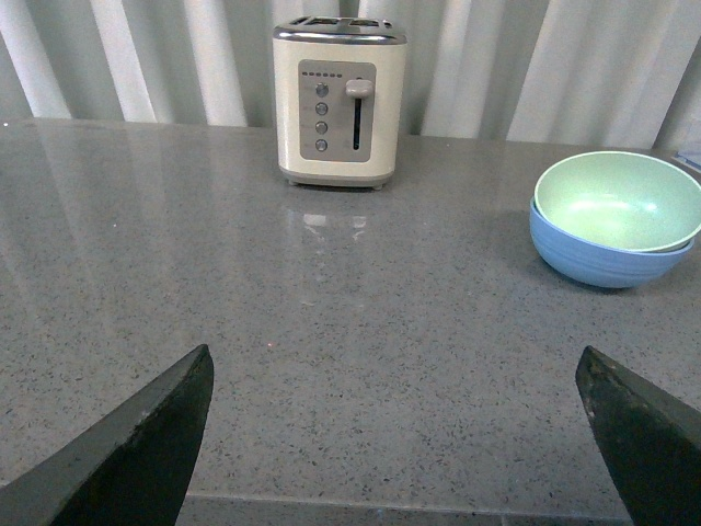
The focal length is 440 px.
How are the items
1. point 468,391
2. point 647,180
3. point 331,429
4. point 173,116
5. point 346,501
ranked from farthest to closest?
1. point 173,116
2. point 647,180
3. point 468,391
4. point 331,429
5. point 346,501

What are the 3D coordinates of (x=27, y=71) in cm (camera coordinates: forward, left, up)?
(75.9, 56.4, 34.6)

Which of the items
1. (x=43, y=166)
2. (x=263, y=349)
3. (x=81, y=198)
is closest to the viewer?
(x=263, y=349)

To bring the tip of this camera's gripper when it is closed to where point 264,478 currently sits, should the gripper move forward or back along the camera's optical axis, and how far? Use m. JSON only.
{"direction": "forward", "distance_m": 0.129}

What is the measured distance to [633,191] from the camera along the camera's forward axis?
1.400ft

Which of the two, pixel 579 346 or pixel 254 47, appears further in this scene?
pixel 254 47

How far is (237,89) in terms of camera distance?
769mm

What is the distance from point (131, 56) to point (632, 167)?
75.3 centimetres

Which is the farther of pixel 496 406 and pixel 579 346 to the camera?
pixel 579 346

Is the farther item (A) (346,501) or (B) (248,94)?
(B) (248,94)

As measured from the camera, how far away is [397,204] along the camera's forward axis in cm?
54.3

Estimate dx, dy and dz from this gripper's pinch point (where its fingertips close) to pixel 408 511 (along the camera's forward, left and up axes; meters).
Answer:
(0.118, -0.020, -0.101)

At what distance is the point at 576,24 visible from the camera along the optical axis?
2.261 ft

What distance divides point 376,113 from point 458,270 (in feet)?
0.673

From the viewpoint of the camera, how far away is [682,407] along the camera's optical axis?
7.9 cm

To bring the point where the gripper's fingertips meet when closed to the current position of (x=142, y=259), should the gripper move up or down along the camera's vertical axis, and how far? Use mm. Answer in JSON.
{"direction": "up", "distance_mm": 31}

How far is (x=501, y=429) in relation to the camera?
26.3 centimetres

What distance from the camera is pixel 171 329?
0.329m

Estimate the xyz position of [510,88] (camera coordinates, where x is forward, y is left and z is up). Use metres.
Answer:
(0.766, -0.284, 0.319)

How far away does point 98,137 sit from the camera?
0.745m

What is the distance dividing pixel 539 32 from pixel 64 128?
2.747ft

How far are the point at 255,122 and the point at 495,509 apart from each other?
29.69 inches

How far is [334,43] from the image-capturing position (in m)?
0.452

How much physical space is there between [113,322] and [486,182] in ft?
1.642

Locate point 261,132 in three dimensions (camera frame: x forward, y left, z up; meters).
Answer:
(0.798, 0.163, 0.251)

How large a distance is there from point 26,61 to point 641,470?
0.990 metres

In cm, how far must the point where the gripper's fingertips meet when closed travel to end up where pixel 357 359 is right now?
21.1
